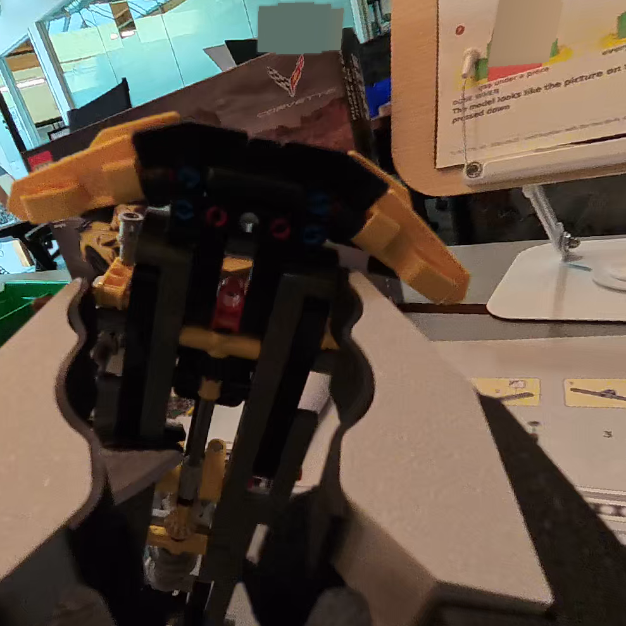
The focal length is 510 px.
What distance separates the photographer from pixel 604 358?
394 millimetres

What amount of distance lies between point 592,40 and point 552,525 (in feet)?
1.31

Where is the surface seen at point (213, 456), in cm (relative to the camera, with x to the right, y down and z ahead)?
(-3.7, 5.2, 17.6)

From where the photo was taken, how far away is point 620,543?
2.90 inches

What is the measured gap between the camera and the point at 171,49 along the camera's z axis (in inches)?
188.27

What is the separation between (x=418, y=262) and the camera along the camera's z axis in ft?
0.44

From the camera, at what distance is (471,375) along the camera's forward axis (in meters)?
0.41

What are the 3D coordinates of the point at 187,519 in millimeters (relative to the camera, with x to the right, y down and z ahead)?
(-47, 75, 177)

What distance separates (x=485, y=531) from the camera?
0.237 feet

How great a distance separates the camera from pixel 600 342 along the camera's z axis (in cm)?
41.2

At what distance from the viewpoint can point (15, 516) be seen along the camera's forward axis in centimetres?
6.2

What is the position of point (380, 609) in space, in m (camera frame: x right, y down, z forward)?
(0.008, 0.040, 0.070)

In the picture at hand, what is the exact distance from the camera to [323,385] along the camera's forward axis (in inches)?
15.98
